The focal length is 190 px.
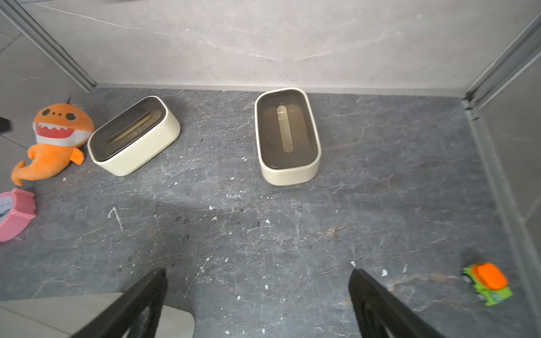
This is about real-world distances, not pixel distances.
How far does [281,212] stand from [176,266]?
0.224m

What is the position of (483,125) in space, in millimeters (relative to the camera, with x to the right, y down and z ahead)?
(497, -91, 422)

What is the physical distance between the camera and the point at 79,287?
0.374m

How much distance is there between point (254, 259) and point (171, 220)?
0.643 feet

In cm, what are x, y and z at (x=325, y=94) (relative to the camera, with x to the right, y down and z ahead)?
(16.9, -18.4, 49.8)

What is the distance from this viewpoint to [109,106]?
0.618 meters

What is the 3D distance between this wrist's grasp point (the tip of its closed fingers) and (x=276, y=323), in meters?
0.275

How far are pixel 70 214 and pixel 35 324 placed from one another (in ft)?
1.208

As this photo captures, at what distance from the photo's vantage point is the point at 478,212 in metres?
0.328

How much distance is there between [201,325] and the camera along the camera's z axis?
1.037 feet

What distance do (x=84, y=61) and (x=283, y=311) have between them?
2.948 feet

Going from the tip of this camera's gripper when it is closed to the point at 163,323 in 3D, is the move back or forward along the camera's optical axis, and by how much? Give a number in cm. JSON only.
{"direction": "forward", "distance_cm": 16.5}

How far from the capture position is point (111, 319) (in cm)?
6.4

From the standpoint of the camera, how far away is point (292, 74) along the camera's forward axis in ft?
1.693

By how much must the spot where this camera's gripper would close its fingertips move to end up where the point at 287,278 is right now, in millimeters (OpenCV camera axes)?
(46, 125, 233)

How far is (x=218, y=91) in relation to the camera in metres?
0.565

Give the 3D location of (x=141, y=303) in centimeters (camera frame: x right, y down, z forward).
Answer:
(-4.8, 5.0, 7.6)

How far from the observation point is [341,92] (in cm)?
49.6

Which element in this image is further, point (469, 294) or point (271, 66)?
point (271, 66)

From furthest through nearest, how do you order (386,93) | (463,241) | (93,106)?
(93,106) → (386,93) → (463,241)

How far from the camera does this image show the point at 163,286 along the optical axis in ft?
0.303

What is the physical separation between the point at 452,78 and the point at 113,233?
84.1 cm

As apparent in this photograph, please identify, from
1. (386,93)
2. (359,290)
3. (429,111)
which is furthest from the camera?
(386,93)

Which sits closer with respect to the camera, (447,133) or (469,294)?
(469,294)

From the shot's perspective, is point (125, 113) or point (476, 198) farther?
point (125, 113)

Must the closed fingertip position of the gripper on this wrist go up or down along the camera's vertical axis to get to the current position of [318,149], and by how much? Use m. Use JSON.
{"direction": "up", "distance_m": 0.084}

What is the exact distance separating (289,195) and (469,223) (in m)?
0.307
